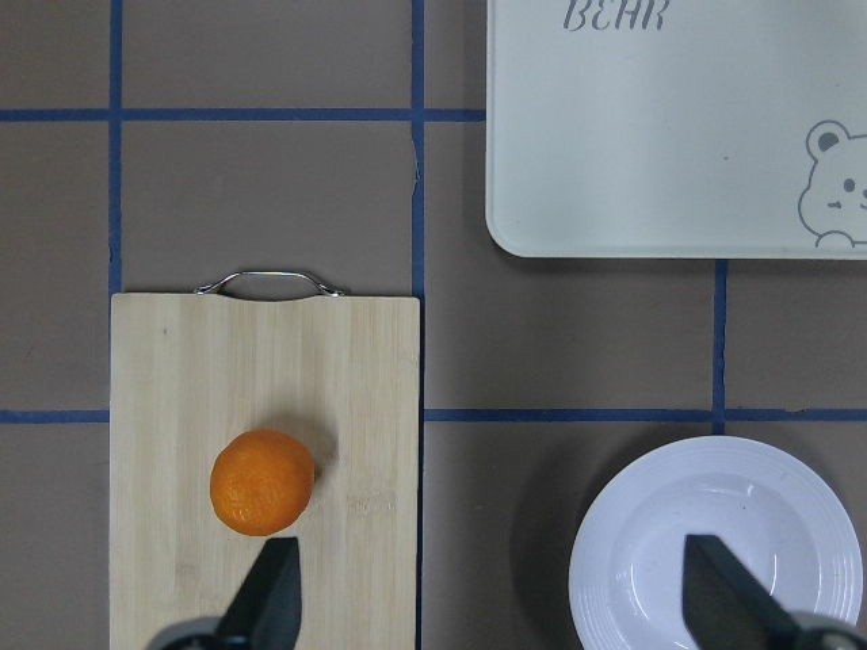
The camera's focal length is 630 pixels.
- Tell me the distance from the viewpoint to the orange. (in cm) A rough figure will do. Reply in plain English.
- It's about 42cm away.
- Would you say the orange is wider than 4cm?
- Yes
